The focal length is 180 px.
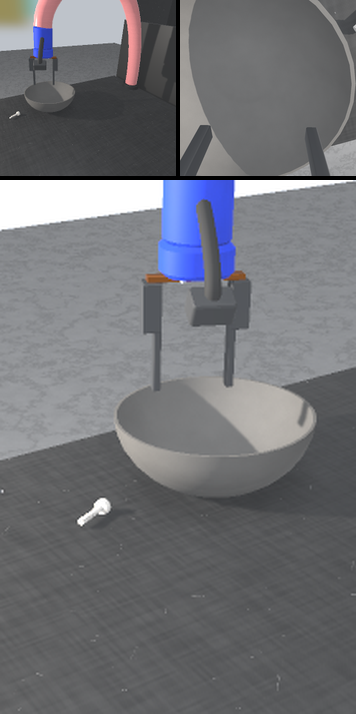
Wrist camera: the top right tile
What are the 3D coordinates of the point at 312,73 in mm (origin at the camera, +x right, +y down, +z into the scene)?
(46, -15, 183)

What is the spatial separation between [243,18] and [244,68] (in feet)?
0.18

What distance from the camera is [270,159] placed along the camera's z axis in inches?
8.03

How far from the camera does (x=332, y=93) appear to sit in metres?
0.17

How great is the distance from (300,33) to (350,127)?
155 millimetres

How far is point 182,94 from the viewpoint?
0.20 metres

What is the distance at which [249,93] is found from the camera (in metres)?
0.22

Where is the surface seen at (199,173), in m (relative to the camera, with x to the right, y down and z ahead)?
(-0.070, 0.087, 0.189)

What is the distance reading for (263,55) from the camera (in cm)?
19.5

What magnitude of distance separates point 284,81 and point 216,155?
0.11 m

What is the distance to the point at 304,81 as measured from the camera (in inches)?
7.67

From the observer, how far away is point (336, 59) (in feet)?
0.48

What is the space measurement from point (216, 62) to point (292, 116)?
0.10 m

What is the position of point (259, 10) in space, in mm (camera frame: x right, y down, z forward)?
(-8, -68, 160)

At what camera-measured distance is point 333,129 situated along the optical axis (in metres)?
0.17

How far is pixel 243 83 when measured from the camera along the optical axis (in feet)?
0.69
